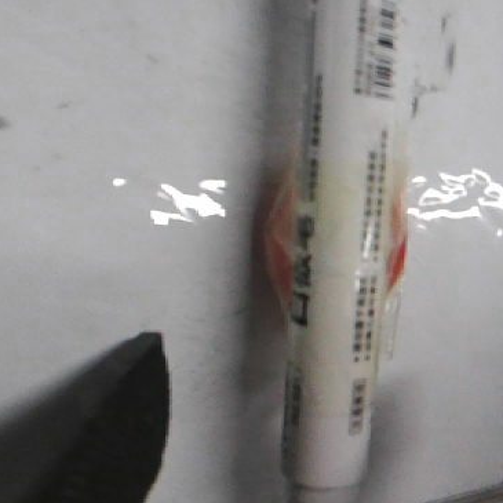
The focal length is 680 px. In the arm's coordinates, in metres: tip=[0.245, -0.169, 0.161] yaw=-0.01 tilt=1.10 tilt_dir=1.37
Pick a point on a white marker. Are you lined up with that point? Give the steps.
White marker: at (353, 167)
Where the gripper would land if lowered straight down: (346, 385)
Offset right in the picture ≈ -0.009 m
Offset up in the picture ≈ 0.026 m
Picture right, in the arm's axes = (cos(yaw), sin(yaw)) = (cos(-0.01), sin(-0.01)) = (1.000, -0.010)
Picture up, in the arm's axes = (-sin(yaw), cos(yaw)) = (0.010, 1.000)
Move = offset right · picture right + offset up · picture up = -0.009 · (1.000, -0.010) + 0.026 · (0.010, 1.000) = (-0.009, 0.026) m
Goal = tip + move = (0.245, -0.169) + (-0.009, 0.026) = (0.236, -0.143) m
Distance to move = √((-0.009)² + 0.026²) = 0.028 m
Lined up (within 0.02 m)? 0.028 ≥ 0.02, so no
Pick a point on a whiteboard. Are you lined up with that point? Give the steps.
Whiteboard: at (105, 36)
Where the gripper would land if lowered straight down: (346, 385)
Offset right in the picture ≈ -0.053 m
Offset up in the picture ≈ 0.042 m
Picture right, in the arm's axes = (cos(yaw), sin(yaw)) = (cos(-0.01), sin(-0.01)) = (1.000, -0.010)
Picture up, in the arm's axes = (-sin(yaw), cos(yaw)) = (0.010, 1.000)
Move = offset right · picture right + offset up · picture up = -0.053 · (1.000, -0.010) + 0.042 · (0.010, 1.000) = (-0.053, 0.043) m
Goal = tip + move = (0.245, -0.169) + (-0.053, 0.043) = (0.192, -0.126) m
Distance to move = √((-0.053)² + 0.043²) = 0.068 m
Lined up (within 0.02 m)? 0.068 ≥ 0.02, so no
